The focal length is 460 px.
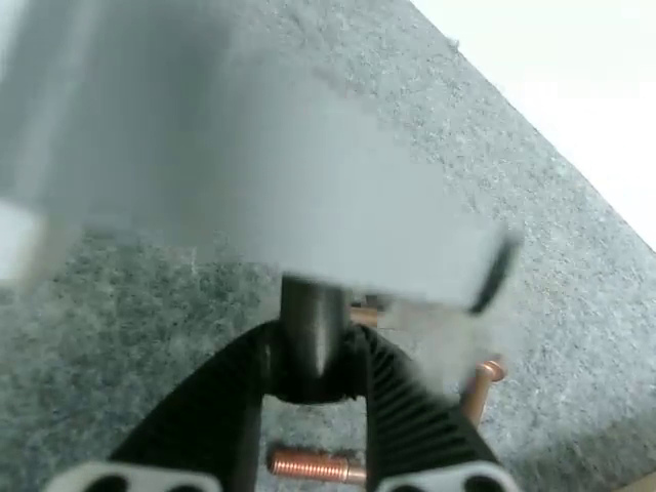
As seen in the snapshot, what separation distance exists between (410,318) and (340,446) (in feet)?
0.250

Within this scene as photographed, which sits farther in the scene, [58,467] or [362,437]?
[362,437]

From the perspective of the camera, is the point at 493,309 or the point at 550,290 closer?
the point at 493,309

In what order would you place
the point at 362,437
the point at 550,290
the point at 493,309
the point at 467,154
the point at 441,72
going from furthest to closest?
the point at 441,72 > the point at 467,154 > the point at 550,290 > the point at 493,309 > the point at 362,437

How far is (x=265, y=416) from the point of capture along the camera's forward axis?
0.177 metres

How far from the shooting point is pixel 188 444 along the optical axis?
0.079 metres

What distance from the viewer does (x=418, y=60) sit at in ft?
1.308

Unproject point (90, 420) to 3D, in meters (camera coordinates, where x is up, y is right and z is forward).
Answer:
(-0.057, -0.082, 0.151)

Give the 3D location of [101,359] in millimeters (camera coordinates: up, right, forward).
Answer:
(-40, -84, 163)

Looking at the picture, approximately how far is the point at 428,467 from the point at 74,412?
12.6 centimetres

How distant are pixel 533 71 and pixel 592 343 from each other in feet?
0.820

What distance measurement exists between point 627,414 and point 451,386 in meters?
0.128

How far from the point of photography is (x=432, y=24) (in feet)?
1.488

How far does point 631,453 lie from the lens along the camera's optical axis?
10.06 inches

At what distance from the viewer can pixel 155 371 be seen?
168 millimetres

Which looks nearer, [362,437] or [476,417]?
[362,437]

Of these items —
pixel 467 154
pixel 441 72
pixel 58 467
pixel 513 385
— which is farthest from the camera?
pixel 441 72

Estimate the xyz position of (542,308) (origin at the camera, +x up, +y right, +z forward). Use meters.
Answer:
(-0.039, 0.126, 0.290)

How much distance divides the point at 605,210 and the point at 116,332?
1.282 ft

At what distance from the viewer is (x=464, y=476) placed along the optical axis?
74 mm

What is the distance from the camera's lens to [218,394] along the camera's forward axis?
0.094 metres

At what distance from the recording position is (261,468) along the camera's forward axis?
166 mm

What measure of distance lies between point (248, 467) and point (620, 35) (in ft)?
1.385
